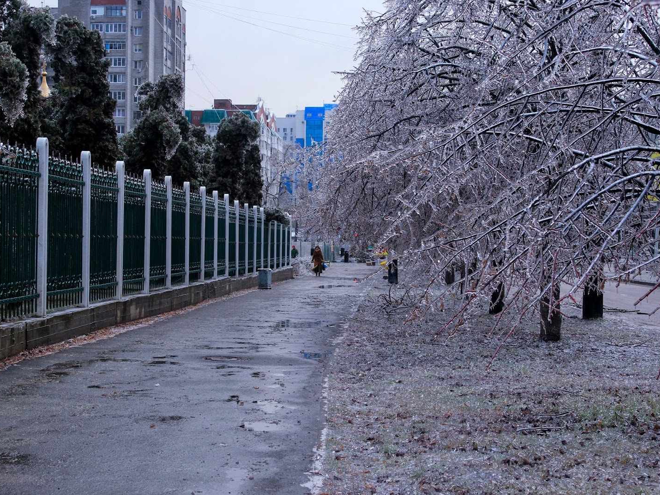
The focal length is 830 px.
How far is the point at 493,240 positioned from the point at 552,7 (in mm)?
1987

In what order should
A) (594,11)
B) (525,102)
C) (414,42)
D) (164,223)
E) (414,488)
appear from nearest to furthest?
(414,488) < (525,102) < (594,11) < (414,42) < (164,223)

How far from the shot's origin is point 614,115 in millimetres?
6098

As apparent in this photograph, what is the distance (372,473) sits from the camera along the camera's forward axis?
5.65 meters

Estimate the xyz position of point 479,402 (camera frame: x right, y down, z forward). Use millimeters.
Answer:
(1427, 1482, 7954)

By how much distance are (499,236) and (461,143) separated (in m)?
1.36

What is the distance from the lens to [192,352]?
446 inches

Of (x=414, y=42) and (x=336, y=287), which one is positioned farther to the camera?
(x=336, y=287)

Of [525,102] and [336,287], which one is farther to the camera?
[336,287]

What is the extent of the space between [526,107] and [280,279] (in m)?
29.7

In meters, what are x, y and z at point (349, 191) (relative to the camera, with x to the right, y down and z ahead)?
(0.34, -1.01, 14.99)

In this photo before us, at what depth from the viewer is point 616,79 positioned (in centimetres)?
601

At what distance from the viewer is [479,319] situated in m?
16.9

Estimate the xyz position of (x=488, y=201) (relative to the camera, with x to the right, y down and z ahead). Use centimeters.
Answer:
(153, -44, 802)

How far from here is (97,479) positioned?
16.9 ft

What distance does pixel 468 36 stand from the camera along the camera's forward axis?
12844mm

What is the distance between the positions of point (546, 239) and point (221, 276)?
66.0ft

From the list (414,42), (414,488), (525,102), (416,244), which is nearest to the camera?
(414,488)

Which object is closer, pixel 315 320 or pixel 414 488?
pixel 414 488

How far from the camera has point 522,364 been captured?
430 inches

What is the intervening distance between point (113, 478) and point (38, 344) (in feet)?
19.9

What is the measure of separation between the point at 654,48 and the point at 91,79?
73.4ft

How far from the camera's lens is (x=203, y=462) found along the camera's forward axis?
5.62 meters
